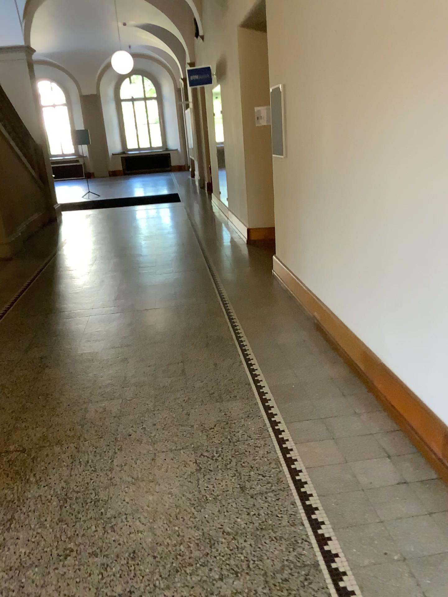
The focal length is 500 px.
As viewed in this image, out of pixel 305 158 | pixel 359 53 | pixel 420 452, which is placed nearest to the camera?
pixel 420 452

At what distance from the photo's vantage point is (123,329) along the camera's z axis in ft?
13.6

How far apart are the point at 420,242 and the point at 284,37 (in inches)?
100

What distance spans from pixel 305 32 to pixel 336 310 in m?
1.93

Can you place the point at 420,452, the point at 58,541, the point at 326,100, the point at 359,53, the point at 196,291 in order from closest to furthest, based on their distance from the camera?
the point at 58,541, the point at 420,452, the point at 359,53, the point at 326,100, the point at 196,291

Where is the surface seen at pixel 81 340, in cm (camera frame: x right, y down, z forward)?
(-113, 39, 396)

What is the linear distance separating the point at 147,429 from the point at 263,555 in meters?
1.07

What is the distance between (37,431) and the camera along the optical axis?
2770 mm

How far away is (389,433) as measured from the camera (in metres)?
2.51

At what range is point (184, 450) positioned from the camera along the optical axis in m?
2.51

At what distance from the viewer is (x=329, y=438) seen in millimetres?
2500

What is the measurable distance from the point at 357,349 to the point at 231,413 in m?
0.89

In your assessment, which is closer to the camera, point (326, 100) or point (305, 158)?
point (326, 100)

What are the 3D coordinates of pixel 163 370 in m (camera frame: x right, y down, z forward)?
(-0.41, 0.54, 3.38)

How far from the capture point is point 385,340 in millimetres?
2707

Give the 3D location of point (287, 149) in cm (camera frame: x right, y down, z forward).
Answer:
(56, -126, 438)

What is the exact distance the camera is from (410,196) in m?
2.27

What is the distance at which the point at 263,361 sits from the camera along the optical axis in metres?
3.40

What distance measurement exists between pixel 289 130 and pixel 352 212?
1.48m

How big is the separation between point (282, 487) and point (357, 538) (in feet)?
1.29

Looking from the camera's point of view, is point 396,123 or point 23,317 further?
point 23,317

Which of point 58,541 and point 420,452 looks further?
point 420,452

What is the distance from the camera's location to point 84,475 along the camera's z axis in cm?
237
